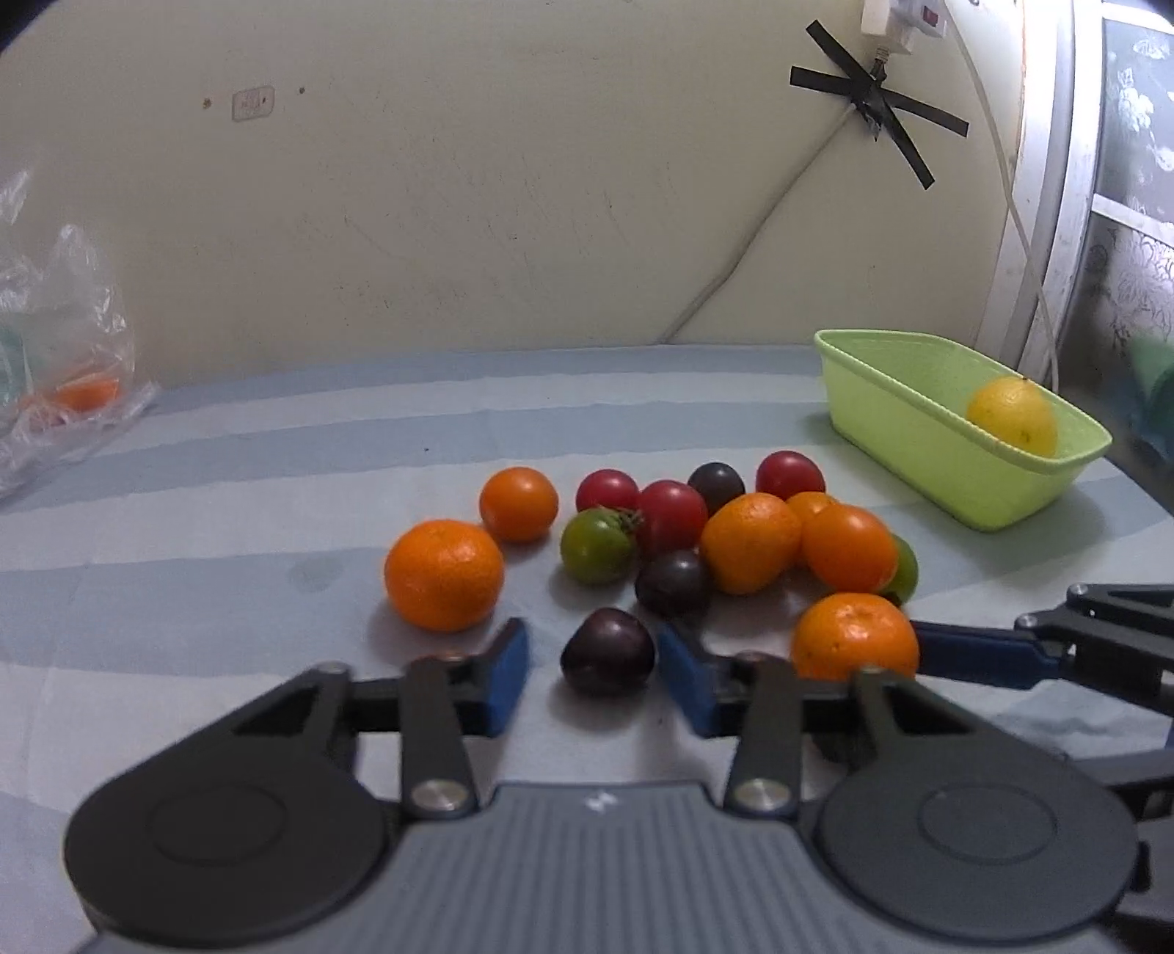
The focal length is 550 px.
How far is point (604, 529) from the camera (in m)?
0.182
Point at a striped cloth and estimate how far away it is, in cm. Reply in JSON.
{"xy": [221, 573], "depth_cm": 17.7}
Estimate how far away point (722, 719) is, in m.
0.099
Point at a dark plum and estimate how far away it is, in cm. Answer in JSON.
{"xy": [607, 652], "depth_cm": 14.5}
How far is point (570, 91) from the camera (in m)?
0.306
